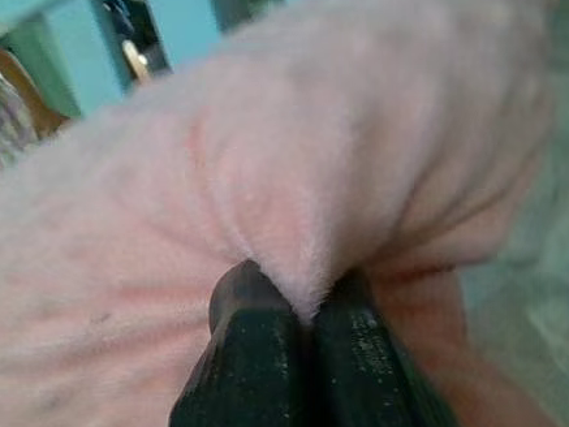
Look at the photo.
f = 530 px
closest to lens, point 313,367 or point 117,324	Point 313,367.
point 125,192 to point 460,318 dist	3.1 inches.
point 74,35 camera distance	15.0 inches.
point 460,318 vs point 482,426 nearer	Point 482,426.
